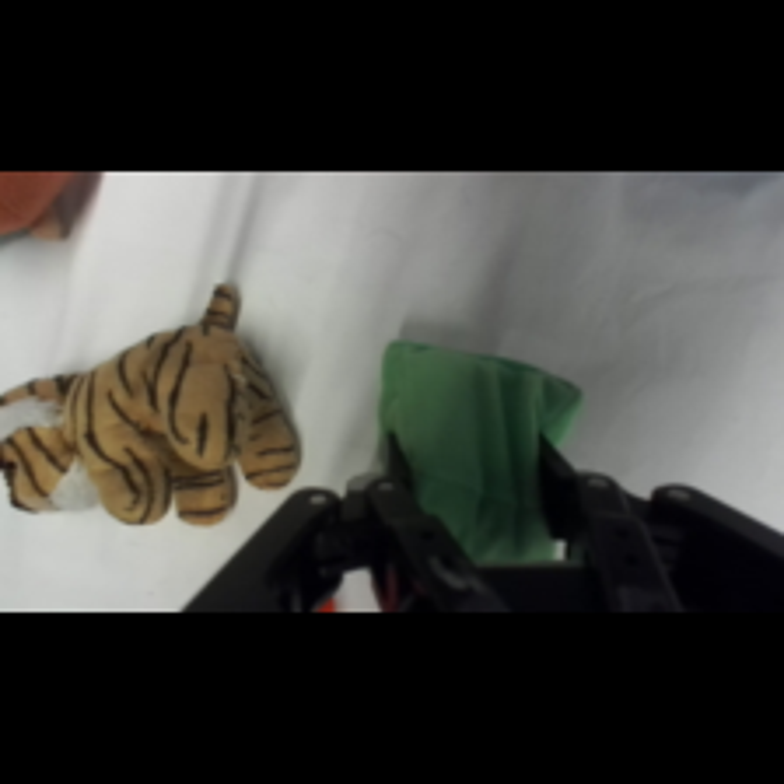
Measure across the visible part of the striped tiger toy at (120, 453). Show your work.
True size ~ 12.8 cm
Endpoints: (14, 507), (268, 380)
Size in the image = sqrt((268 - 14)**2 + (507 - 380)**2) = 284 px
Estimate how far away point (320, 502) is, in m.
0.11
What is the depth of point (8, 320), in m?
0.23
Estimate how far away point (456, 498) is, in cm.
13.9
